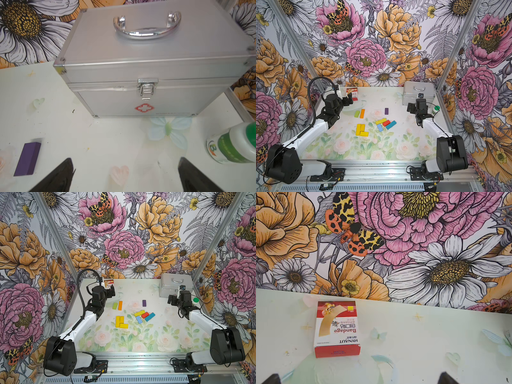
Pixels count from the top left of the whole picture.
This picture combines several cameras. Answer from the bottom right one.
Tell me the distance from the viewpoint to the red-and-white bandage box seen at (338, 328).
38.1 centimeters
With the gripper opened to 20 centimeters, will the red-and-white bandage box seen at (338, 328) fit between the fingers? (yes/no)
Yes
